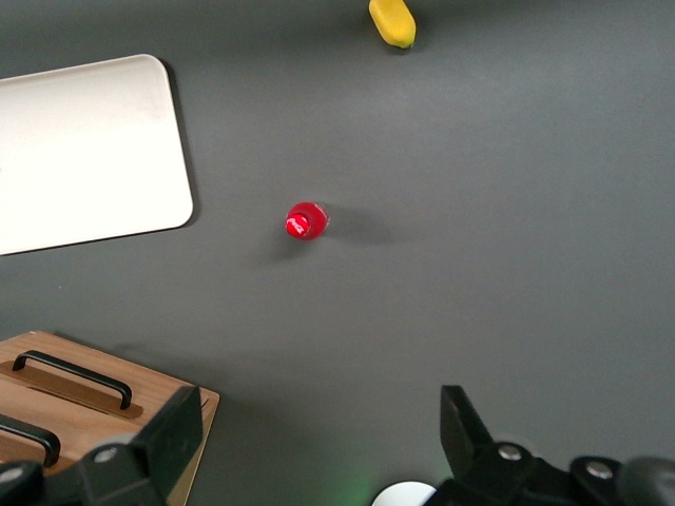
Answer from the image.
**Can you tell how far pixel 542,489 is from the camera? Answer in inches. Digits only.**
3.5

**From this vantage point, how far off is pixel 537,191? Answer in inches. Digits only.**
25.3

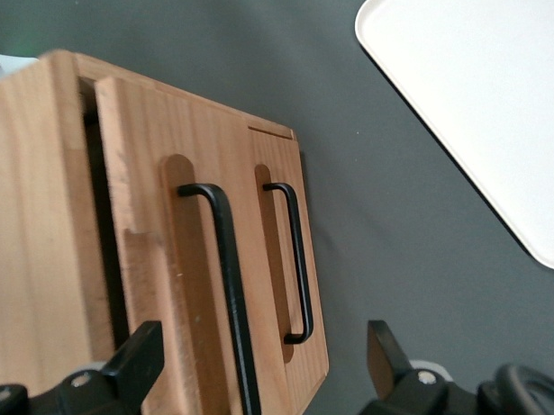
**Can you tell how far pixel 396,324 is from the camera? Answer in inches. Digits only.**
17.2

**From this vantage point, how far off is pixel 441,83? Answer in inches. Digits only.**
15.6

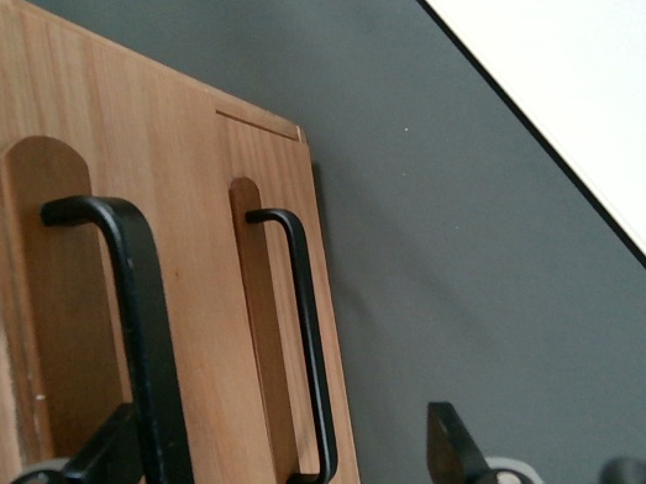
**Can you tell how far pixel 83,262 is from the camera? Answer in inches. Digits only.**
5.9

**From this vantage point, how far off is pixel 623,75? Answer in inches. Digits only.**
12.7

